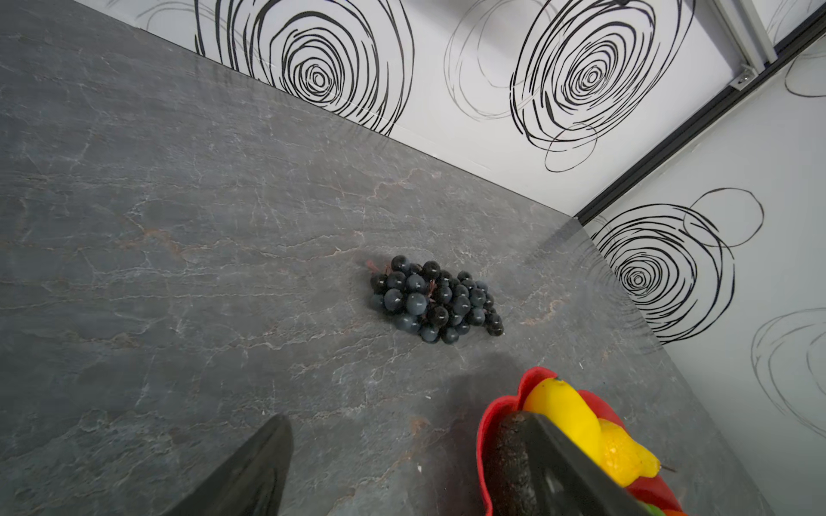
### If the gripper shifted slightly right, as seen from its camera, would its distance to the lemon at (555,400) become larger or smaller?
Smaller.

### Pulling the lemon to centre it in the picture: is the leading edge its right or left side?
Left.

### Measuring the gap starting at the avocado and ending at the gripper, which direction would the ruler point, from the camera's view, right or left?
Left.

